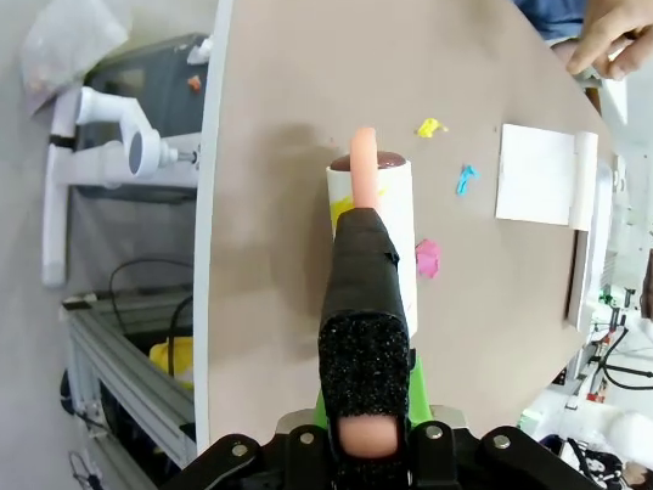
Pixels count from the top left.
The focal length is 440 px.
Operator: In this picture, how far from the camera is point (580, 161) in m? Leave out the unit.
Robot: 0.413
Operator: I need to know: is point (91, 243) over 2 m from the camera? True or false?
Robot: False
Operator: in the picture how much farther away point (155, 161) is than point (221, 213)
Use m. Leave out the unit.
Robot: 0.123
Operator: Point (580, 161) from point (353, 72), distance in m? Leave out the unit.
Robot: 0.297
